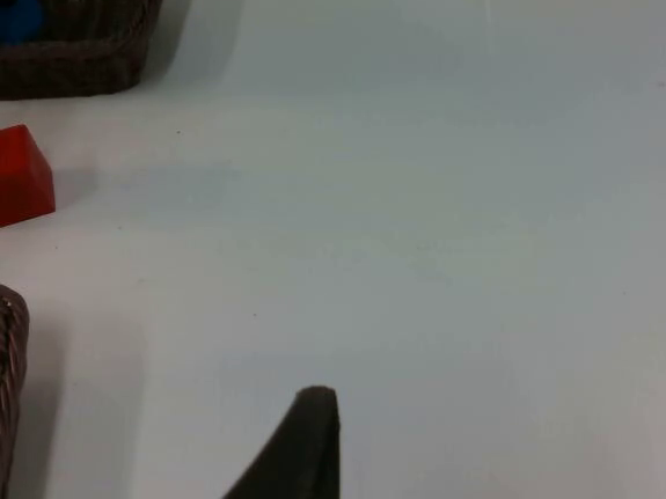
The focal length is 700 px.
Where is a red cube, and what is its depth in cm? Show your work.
Position in the image: (20, 174)
Endpoints: (27, 127), (27, 219)
Span in the image = 219 − 127 = 92 px
Real span ≈ 6.8 cm
Distance from the camera = focal length × real span ÷ span in the image = 700 × 6.8 ÷ 92 = 51.7 cm
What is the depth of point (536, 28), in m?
0.65
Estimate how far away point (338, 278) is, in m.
0.48
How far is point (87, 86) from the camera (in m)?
0.61
